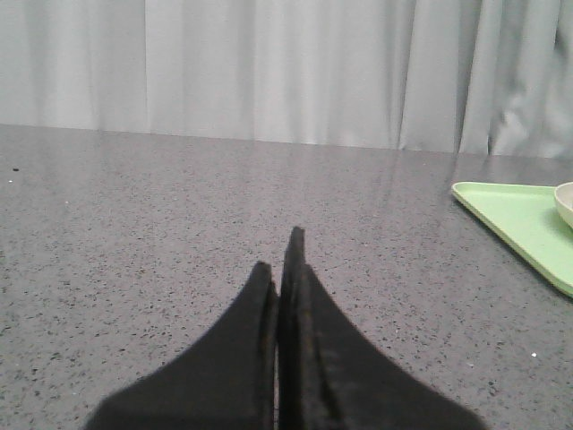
In terms of depth, which comes first from the camera: the spot at (85, 332) or the spot at (233, 34)?
Answer: the spot at (85, 332)
In this picture, how far from the camera is the spot at (210, 277)?
Answer: about 324 mm
Tell me how far into the scene the spot at (2, 95) sits, measured from the camera.
Answer: about 733 mm
Tell me the distance from the viewpoint to the spot at (51, 304).
Answer: about 281 mm
